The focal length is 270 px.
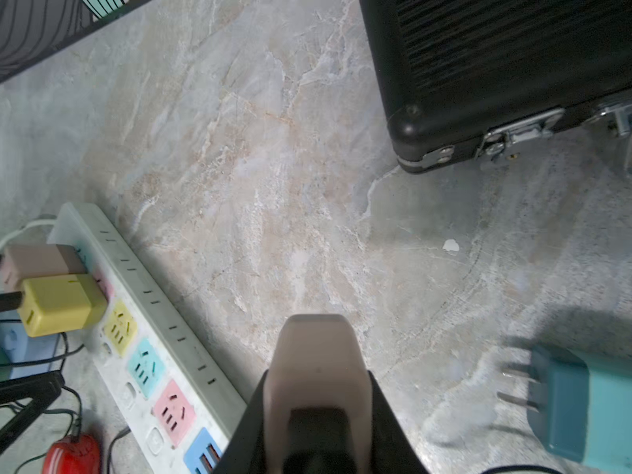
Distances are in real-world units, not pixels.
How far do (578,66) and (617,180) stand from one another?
81 millimetres

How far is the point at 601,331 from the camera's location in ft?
0.45

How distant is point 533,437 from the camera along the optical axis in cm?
14.6

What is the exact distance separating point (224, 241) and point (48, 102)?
0.35m

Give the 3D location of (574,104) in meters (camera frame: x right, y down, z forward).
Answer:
(0.103, -0.049, 0.106)

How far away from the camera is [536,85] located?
0.10 m

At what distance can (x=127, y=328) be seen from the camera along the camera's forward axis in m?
0.22

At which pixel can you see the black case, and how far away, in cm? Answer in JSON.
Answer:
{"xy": [503, 62], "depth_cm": 10.3}

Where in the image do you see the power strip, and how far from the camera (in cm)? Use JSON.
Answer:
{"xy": [157, 341], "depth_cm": 21.0}

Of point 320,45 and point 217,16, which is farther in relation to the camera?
point 217,16

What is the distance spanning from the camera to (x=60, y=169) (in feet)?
1.07

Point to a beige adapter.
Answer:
(316, 348)

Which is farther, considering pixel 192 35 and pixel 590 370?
pixel 192 35

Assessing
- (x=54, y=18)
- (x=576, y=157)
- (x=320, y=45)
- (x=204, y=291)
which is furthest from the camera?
(x=54, y=18)

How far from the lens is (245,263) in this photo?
0.719ft

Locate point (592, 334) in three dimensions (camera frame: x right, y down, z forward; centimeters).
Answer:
(14.3, 4.7, 13.9)

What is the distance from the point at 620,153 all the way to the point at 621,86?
0.06m

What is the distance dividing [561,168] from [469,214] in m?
0.05

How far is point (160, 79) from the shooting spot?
26.9cm

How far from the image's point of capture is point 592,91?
0.10 meters
